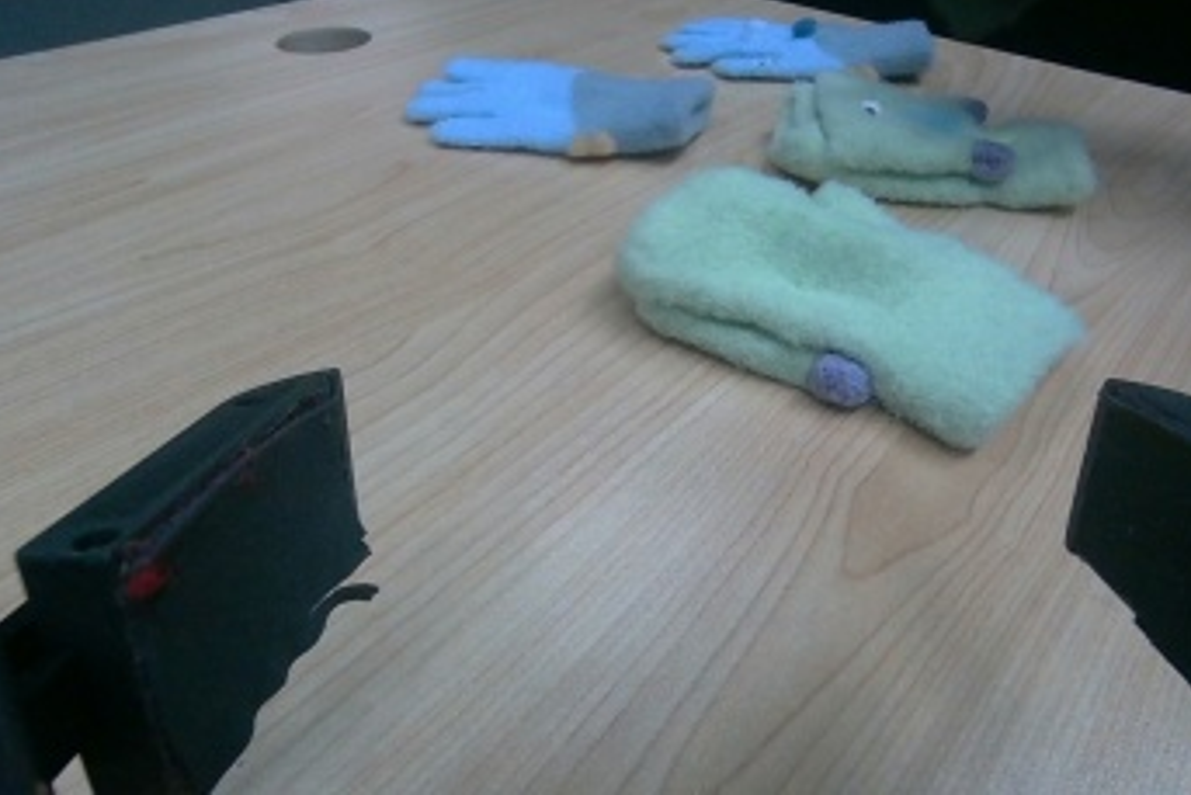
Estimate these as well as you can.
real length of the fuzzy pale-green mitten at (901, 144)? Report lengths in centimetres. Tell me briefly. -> Estimated 11.5 cm.
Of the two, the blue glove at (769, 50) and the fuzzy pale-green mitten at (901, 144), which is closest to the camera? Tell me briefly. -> The nearer one is the fuzzy pale-green mitten.
